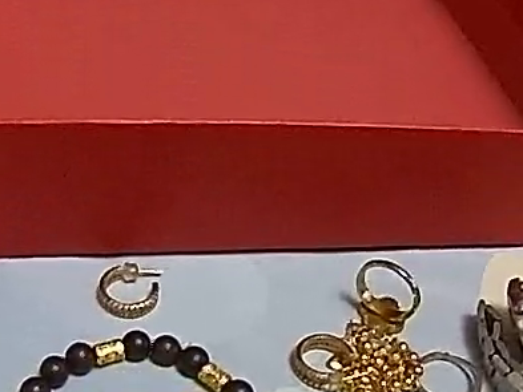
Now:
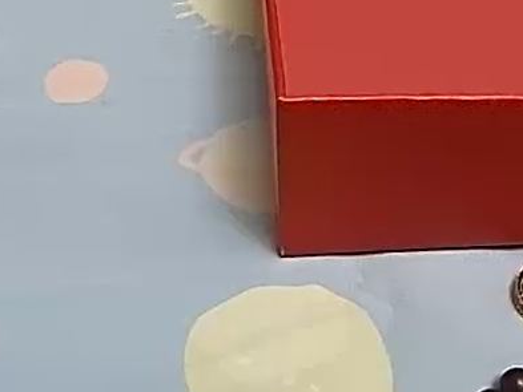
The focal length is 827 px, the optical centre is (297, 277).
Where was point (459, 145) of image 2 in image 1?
[34, 160]
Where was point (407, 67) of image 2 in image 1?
[50, 116]
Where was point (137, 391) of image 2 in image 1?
out of view
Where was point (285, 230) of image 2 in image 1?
out of view
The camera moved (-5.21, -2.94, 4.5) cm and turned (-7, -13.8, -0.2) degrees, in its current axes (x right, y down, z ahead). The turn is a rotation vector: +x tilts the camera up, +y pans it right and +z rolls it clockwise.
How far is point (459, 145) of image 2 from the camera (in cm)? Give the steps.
In image 1: (34, 160)
Lens distortion: too large to triangulate
Depth ~ 17.0 cm
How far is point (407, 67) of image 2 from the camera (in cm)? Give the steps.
In image 1: (50, 116)
Lens distortion: too large to triangulate
Depth ~ 24.1 cm
